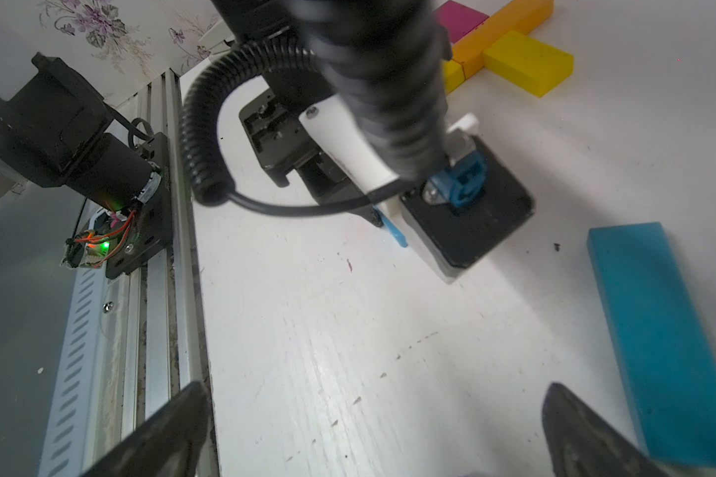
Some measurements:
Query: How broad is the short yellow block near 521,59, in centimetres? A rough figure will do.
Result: 4cm
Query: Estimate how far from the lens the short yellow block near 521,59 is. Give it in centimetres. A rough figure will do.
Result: 25cm
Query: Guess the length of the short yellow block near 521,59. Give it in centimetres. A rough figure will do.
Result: 6cm
